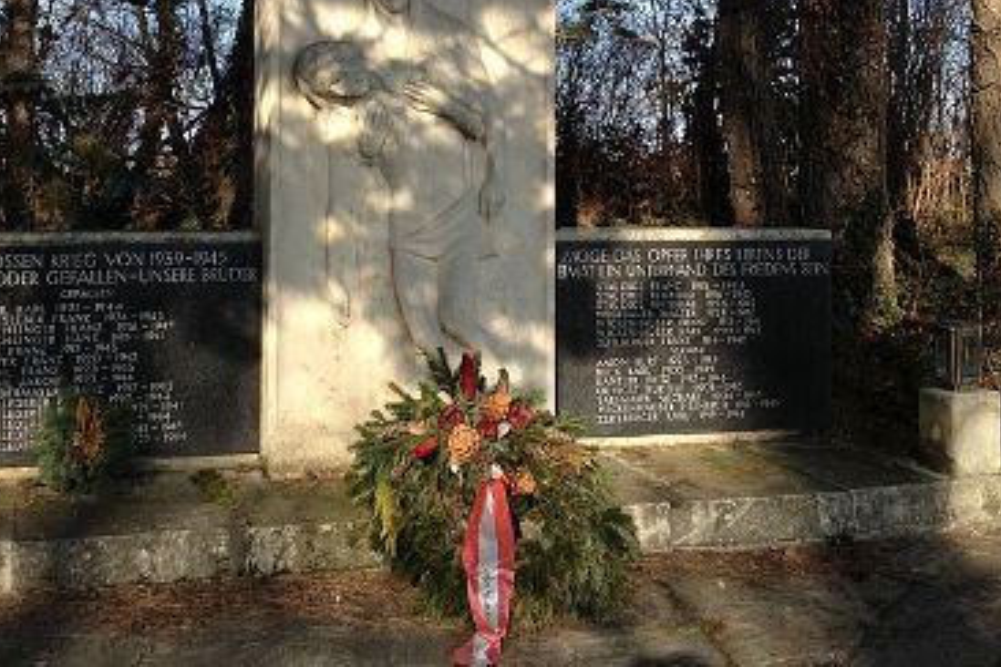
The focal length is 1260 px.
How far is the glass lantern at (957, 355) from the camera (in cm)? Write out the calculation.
Edges: (957, 320), (957, 390)
Actual size ~ 38.5 cm
Size in pixels = 390 - 320 = 70 px
Depth = focal length * actual size / size in pixels = 1260 * 38.5 / 70 = 693.0 cm
